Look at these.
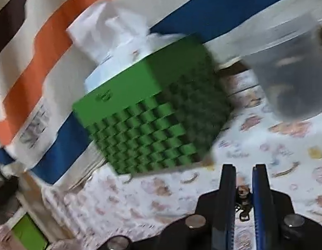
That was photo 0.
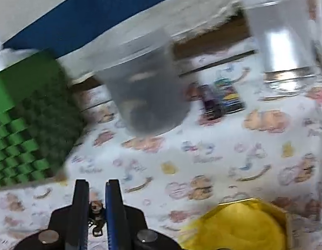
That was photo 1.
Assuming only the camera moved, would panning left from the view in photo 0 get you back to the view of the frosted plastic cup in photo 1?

No

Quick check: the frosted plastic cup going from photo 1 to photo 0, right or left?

Right

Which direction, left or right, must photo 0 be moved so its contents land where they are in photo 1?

Left

